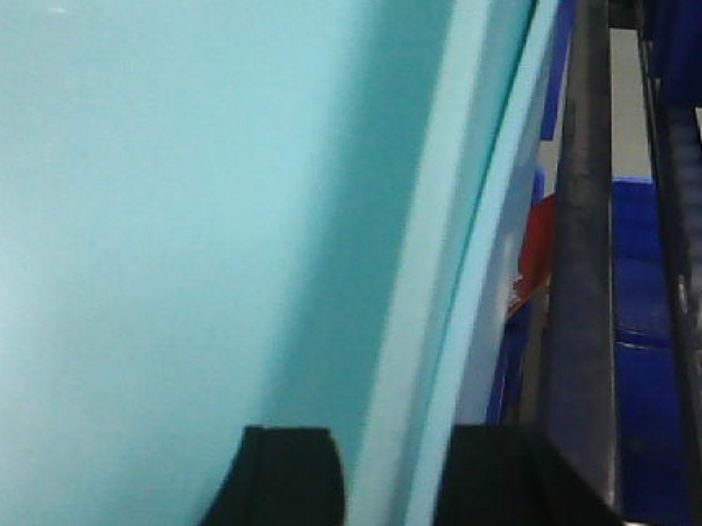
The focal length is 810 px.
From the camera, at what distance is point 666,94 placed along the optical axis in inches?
27.28

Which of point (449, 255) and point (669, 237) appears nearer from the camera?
point (449, 255)

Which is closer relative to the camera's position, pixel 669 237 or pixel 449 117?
pixel 449 117

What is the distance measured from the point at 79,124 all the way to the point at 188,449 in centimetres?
9.3

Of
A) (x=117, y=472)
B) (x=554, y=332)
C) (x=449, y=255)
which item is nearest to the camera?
(x=449, y=255)

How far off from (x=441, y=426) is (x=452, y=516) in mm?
23

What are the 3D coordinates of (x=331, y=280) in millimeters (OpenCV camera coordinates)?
(-5, 5, 217)

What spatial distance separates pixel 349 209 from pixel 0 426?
0.341ft

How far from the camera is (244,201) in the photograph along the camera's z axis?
0.223m

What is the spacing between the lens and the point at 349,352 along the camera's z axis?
0.210 m

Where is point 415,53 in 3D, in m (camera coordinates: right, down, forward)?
(0.018, -0.057, 0.221)

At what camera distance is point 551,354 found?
424mm

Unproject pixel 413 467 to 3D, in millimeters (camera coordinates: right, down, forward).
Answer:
(9, 29, 114)

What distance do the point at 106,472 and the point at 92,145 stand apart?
0.087 m

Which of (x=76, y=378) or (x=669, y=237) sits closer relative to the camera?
(x=76, y=378)

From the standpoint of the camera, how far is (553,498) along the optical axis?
9.1 cm

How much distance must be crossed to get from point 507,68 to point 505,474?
0.316 ft

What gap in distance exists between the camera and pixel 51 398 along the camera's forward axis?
0.693 ft

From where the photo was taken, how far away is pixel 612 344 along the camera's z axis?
1.410ft

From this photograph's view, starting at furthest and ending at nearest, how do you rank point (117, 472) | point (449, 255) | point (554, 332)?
point (554, 332) > point (117, 472) > point (449, 255)

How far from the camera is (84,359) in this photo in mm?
212

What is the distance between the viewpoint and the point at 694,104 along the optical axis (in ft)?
2.259

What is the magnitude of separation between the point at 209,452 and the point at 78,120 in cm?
9.6
